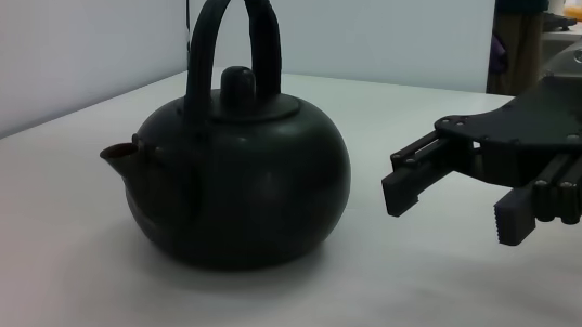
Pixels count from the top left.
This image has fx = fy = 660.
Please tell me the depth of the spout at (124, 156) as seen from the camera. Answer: 30 centimetres.
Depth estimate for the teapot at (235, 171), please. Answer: 34 centimetres.
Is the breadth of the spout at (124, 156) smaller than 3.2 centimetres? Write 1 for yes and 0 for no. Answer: 1
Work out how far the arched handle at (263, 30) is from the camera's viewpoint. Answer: 41 centimetres.
